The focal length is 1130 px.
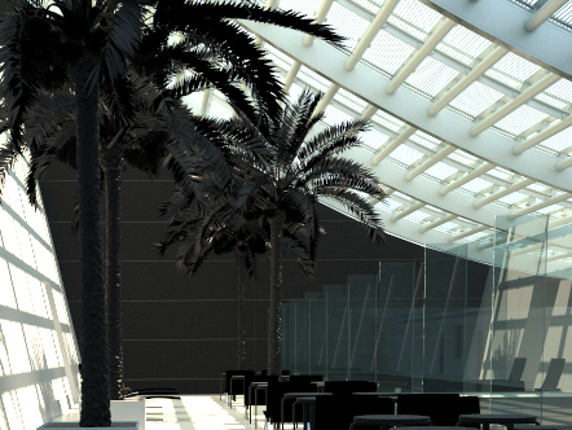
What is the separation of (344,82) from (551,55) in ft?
21.4

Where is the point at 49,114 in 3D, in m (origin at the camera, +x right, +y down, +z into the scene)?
(-3.21, -1.34, 15.87)

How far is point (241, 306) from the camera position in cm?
3306

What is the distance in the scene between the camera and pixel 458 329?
14086mm

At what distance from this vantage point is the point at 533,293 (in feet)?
37.1

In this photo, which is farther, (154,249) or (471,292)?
(154,249)

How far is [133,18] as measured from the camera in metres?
10.2

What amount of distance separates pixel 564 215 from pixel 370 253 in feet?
85.2

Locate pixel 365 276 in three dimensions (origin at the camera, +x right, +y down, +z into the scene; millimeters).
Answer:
(1359, 1060, 19800)

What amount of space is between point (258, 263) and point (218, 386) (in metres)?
4.07

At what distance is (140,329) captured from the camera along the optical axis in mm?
35786

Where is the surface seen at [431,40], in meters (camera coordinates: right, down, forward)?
(2.41, -2.81, 20.65)

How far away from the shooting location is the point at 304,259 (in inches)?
1299

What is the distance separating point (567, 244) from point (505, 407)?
165 centimetres

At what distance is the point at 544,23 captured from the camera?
1845 cm

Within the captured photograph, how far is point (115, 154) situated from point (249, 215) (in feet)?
26.4

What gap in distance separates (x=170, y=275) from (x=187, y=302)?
100cm

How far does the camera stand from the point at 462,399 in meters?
12.1

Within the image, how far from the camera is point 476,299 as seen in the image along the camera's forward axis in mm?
13664
